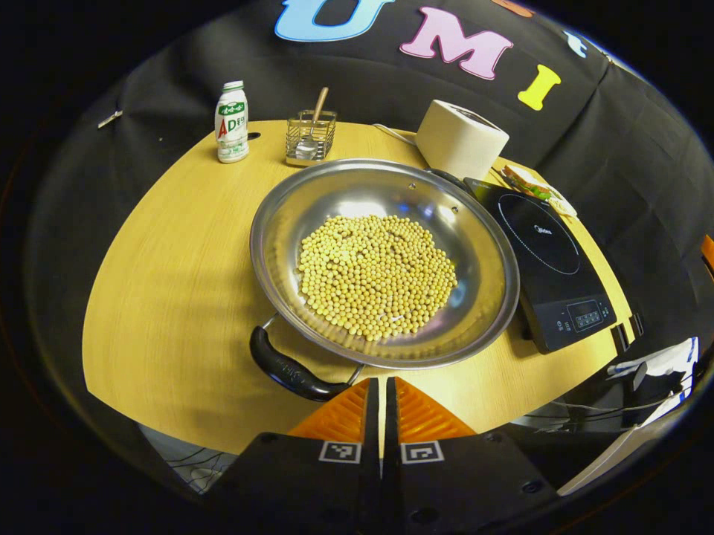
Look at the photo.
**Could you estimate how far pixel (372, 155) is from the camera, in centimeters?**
About 46.6 centimeters.

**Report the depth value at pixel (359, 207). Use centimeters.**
About 29.8 centimeters.

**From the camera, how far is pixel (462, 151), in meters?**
About 0.374 meters.

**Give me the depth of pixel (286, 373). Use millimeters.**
About 132 millimeters.

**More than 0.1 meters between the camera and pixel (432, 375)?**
Yes.

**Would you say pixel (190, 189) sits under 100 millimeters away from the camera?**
No.

